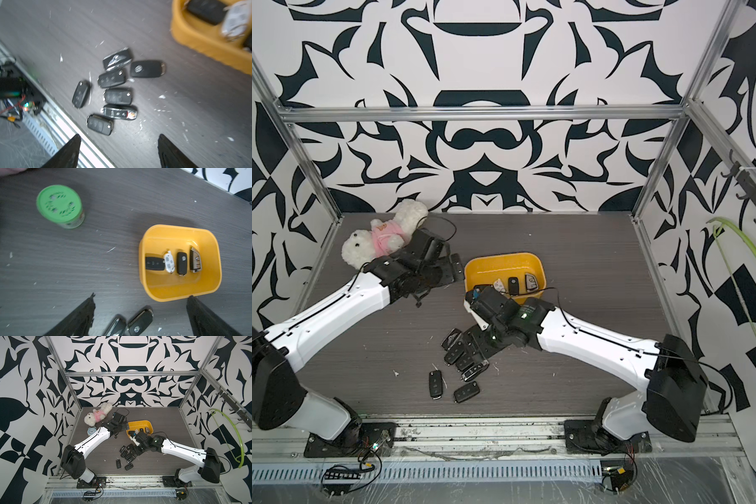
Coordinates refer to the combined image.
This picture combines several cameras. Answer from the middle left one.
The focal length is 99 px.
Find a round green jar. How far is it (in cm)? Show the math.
Location: (59, 206)
Endpoints: (52, 222), (71, 188)
Apparent span = sqrt((71 - 52)^2 + (222 - 188)^2) = 39 px
Real span ≈ 6.9 cm
Depth = focal length * real span / apparent span = 99 * 6.9 / 39 = 17.5 cm
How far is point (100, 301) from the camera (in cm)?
23.2
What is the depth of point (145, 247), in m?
0.281
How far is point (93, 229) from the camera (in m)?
0.248
